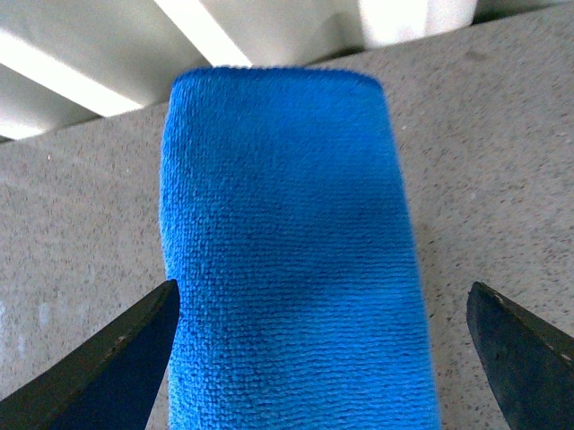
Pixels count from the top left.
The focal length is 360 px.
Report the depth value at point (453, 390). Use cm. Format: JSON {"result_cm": 23.4}
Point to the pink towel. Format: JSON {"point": null}
